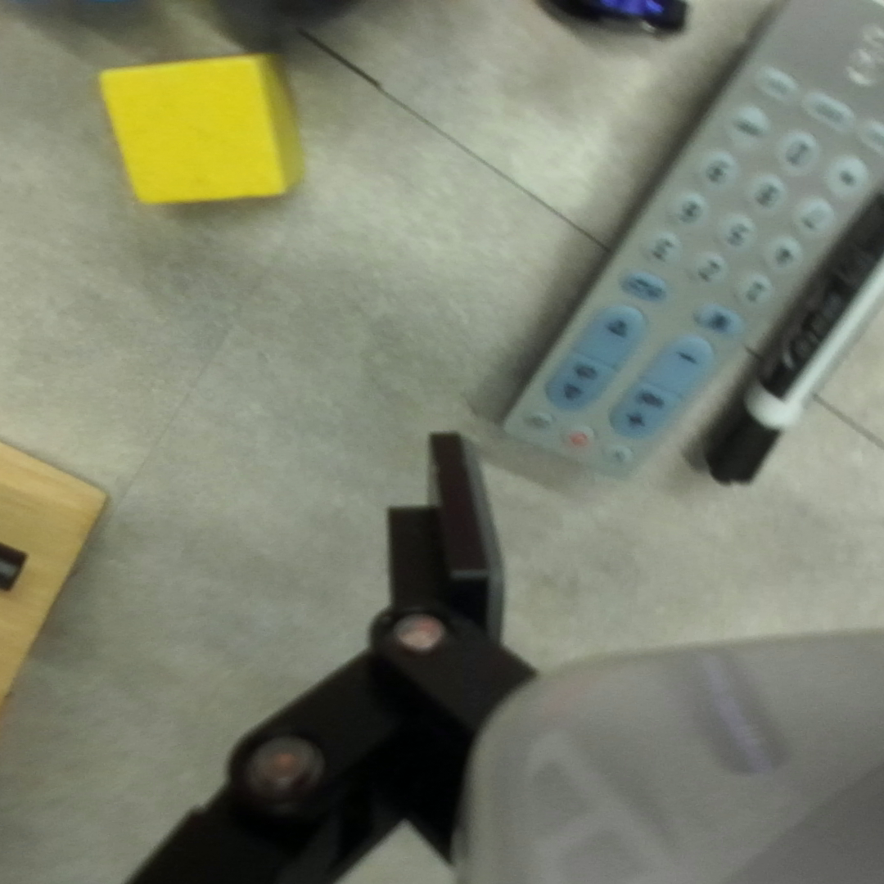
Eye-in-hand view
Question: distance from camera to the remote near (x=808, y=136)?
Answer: roughly 21.2 centimeters

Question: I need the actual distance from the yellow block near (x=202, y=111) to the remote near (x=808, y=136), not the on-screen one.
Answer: roughly 14.7 centimeters

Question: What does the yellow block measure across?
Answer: roughly 4.5 centimeters

